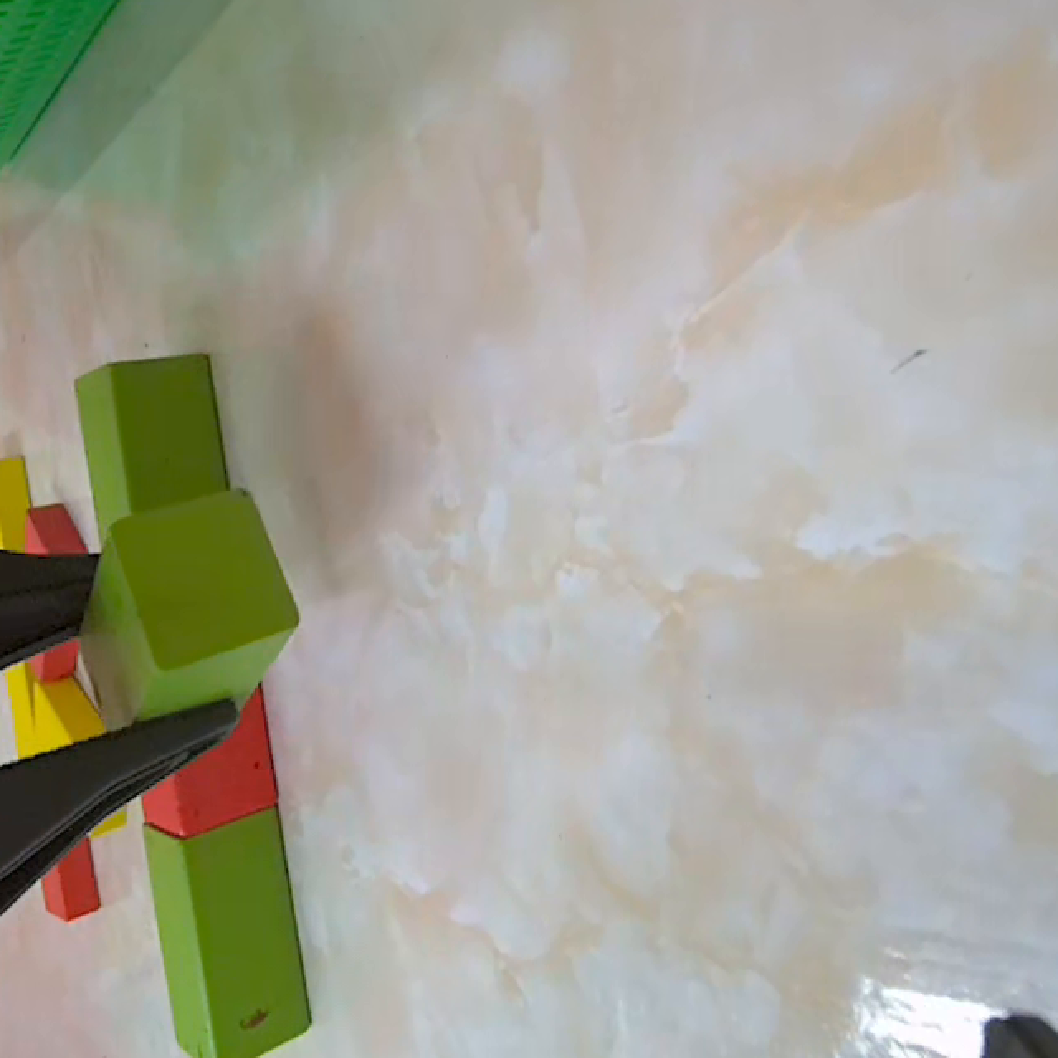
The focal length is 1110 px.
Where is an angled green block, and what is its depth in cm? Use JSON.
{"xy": [151, 425], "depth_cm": 30.0}
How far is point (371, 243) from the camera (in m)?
0.243
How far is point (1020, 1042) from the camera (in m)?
0.089
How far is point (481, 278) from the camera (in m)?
0.216
